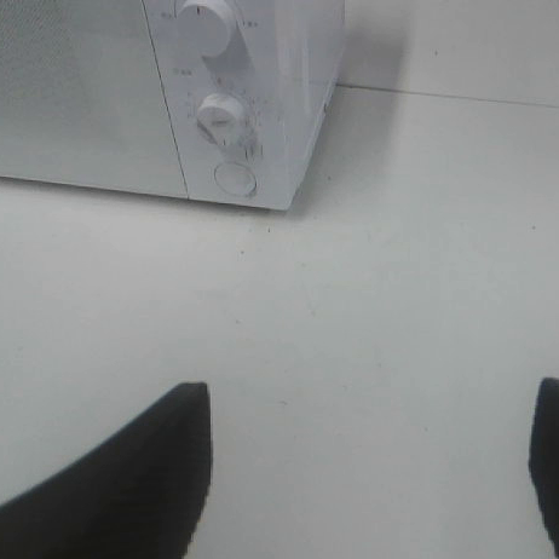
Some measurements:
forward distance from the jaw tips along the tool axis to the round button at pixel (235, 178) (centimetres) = 41.4
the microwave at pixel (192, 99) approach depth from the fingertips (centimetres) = 38.6
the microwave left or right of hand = left
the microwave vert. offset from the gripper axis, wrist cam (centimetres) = 2.6 up
